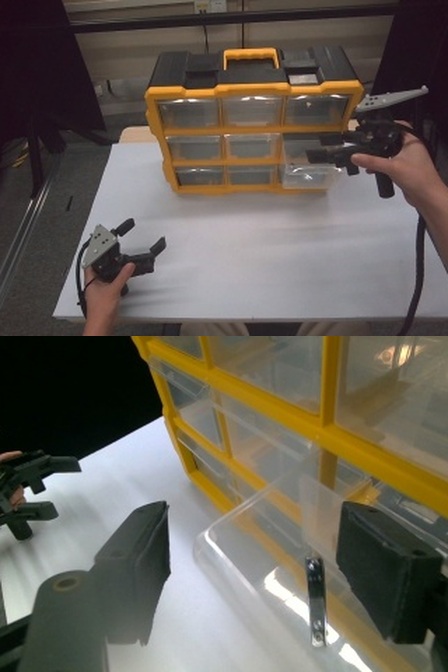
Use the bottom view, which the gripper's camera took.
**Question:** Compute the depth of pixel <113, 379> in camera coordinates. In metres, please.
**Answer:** That's 0.985 metres.

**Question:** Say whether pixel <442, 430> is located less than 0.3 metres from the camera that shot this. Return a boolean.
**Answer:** True

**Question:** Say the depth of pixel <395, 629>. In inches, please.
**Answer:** About 3.0 inches.

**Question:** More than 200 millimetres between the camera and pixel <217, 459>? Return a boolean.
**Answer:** True

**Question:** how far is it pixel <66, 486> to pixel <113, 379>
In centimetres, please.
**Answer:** My estimate is 58.8 centimetres.

